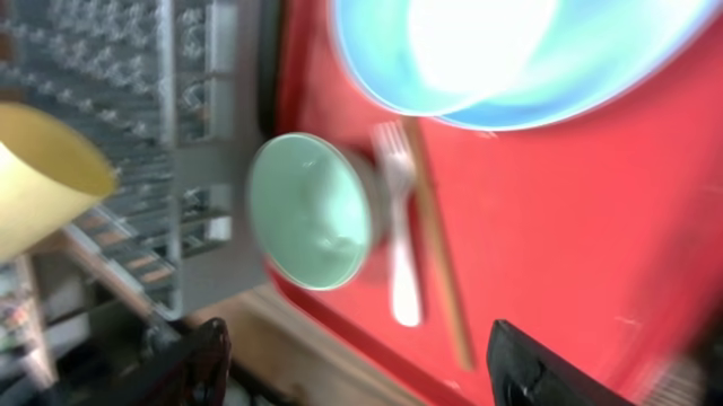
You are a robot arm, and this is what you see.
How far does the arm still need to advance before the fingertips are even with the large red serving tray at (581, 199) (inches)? It's 4.7 in.
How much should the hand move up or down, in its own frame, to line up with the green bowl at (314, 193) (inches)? You'd move 2.2 in down.
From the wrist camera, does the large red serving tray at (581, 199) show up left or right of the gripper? Going by the photo, right.
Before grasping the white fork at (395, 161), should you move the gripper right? Yes
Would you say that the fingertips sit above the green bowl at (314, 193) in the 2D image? No.
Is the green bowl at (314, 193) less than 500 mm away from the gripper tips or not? Yes
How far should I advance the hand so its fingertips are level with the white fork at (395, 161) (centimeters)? About 18.3 cm, forward only.
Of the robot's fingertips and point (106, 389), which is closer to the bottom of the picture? Point (106, 389) is nearer the bottom of the picture than the robot's fingertips.
